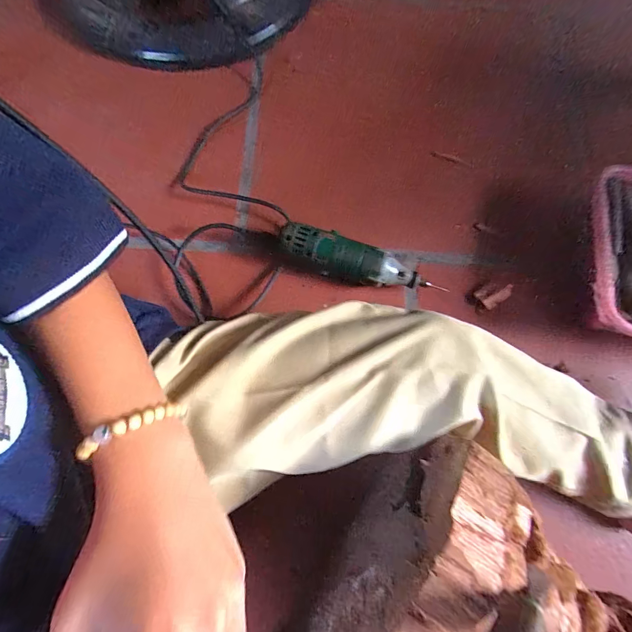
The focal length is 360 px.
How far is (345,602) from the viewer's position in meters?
0.290

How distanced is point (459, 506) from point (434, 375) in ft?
0.320

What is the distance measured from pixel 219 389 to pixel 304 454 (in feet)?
0.312

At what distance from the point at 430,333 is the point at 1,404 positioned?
28.3 cm

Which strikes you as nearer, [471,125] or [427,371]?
[427,371]

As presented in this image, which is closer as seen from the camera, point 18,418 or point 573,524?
point 18,418

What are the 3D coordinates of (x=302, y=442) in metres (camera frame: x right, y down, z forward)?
(-0.012, 0.109, 0.309)

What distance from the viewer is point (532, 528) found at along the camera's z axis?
275 millimetres

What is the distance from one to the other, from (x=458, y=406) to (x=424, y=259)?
269mm

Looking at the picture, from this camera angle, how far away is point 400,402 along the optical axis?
1.007 ft

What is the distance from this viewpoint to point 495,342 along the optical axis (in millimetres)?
337

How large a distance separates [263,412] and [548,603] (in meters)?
0.240

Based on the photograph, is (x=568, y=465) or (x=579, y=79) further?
(x=579, y=79)

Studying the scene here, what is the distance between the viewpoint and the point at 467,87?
0.486m

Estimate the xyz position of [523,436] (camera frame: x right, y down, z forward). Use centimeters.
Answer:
(20.6, 12.0, 35.5)

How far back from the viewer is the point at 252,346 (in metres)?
0.300

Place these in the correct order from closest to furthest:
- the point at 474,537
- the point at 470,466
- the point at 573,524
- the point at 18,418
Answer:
the point at 18,418
the point at 474,537
the point at 470,466
the point at 573,524

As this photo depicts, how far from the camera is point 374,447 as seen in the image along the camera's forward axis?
12.40 inches

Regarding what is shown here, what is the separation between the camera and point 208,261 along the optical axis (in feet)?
1.771

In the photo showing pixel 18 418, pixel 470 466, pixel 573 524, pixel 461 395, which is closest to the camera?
pixel 18 418

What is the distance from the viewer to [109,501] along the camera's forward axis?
15.8 cm

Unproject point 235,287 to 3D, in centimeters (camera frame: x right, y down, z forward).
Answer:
(-12.3, -4.4, 54.6)

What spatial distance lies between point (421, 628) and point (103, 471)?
212 millimetres
